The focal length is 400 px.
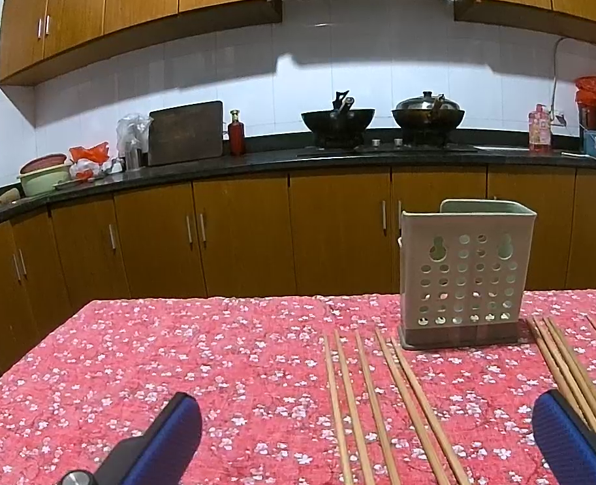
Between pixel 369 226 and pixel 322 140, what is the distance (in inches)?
18.00

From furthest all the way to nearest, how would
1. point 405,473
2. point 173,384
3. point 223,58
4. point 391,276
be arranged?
point 223,58 → point 391,276 → point 173,384 → point 405,473

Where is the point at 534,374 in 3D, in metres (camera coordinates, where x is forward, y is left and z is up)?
(0.313, -0.220, -0.122)

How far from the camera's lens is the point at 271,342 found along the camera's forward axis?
433mm

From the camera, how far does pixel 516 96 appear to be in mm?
1812

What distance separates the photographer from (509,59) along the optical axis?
5.808 feet

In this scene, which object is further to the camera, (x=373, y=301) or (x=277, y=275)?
(x=277, y=275)

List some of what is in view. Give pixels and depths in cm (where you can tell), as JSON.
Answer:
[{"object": "worktop", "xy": [175, 382]}, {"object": "upright perforated holder", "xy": [465, 278], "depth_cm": 36.2}]

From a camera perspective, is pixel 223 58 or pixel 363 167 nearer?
pixel 363 167

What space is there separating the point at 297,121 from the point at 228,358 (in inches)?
68.17

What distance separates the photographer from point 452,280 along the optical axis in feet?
1.195

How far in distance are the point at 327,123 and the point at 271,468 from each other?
151.2cm

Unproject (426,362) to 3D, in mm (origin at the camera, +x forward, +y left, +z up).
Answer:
(366, -125, -117)

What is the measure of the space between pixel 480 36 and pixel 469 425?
6.907ft

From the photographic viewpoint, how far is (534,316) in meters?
0.423

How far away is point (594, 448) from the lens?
0.065 metres

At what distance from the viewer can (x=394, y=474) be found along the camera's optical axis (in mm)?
228

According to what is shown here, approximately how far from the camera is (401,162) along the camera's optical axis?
1429mm
